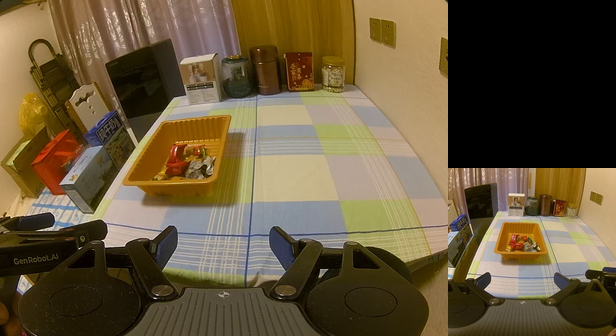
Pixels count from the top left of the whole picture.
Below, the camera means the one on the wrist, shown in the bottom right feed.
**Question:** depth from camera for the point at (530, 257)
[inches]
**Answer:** 16.2

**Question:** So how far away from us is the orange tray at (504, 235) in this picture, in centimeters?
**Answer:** 49.3

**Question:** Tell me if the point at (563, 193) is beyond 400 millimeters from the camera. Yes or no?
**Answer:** yes

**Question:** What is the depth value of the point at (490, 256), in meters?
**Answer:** 0.421

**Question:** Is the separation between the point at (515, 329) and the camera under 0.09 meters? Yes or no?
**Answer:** yes

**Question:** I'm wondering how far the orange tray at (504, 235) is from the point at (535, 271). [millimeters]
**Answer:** 251

